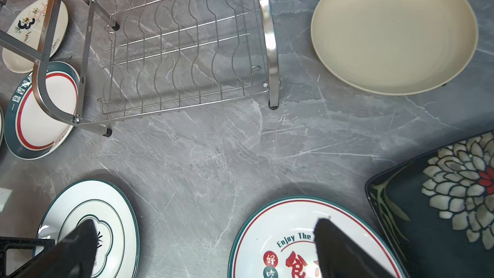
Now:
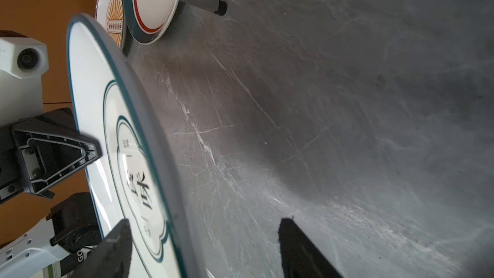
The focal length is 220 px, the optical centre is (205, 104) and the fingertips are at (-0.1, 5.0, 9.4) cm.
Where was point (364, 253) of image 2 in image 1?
[199, 260]
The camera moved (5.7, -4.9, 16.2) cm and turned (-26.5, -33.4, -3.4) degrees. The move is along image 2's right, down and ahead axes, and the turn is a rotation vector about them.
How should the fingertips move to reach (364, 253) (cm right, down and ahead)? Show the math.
Match in image 1: (199, 260)
Lens distortion: small
With the camera's turn undone = (199, 260) rotated by (26.5, 33.4, 3.4) degrees = (324, 151)
Disparity in y = 151 - 253 = -102 px
Pixels from centre = 151 - 104 = 47 px
Depth = (focal length × move down - pixels from centre × move ahead) / disparity = (220 × (-4.9) - 47 × 16.2) / (-102) = (-1078 - 761.4) / (-102) = -1839.4 / (-102) = 18.0 cm
Right of the camera ≈ 13.1 cm
Down from the camera ≈ 11.5 cm
From the fingertips = (right, down, depth) - fingertips = (13.1, 11.5, 18.0) - (-0.1, 5.0, 9.4) = (13.2, 6.5, 8.6) cm
Would closing now pinch that exact spot? no
